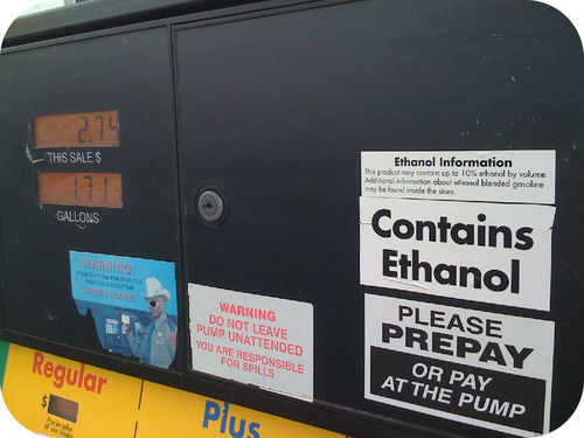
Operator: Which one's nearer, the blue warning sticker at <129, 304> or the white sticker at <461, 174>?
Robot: the white sticker
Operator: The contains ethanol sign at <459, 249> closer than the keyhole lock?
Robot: yes
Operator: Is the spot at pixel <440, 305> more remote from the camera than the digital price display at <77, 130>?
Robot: no
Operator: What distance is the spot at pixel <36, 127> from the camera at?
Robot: 770 mm
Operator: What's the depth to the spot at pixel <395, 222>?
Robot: 597 mm
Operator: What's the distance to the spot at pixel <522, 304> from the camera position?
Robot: 564 mm
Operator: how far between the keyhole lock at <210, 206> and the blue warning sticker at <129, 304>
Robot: 134 mm
